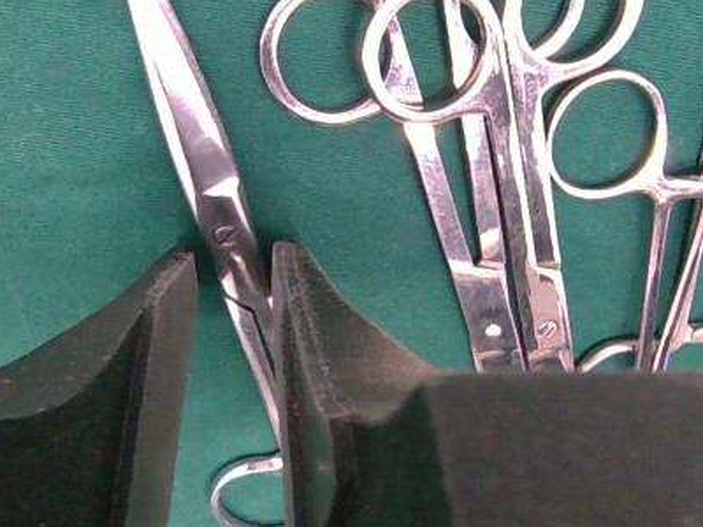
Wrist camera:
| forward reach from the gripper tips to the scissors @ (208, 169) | 0.006m. |
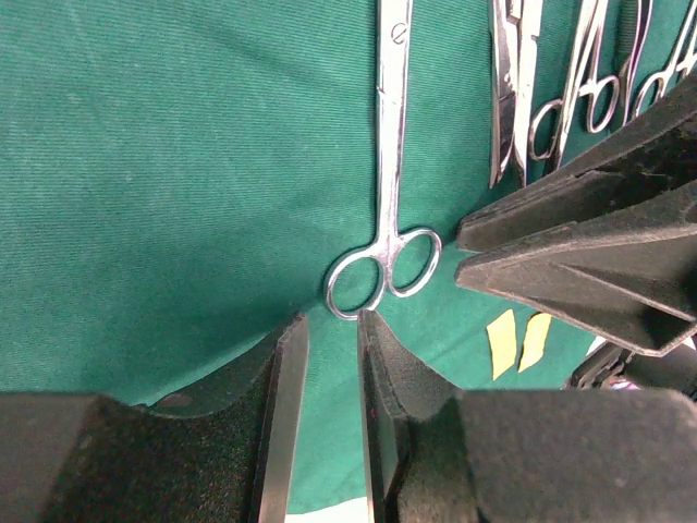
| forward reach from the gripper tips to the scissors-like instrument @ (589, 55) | 0.095m. |
